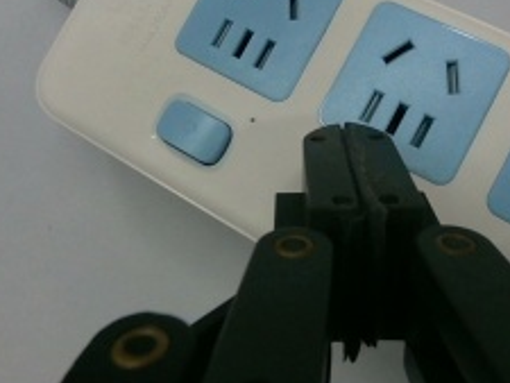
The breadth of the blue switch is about 1.1 centimetres.
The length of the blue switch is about 1.9 centimetres.
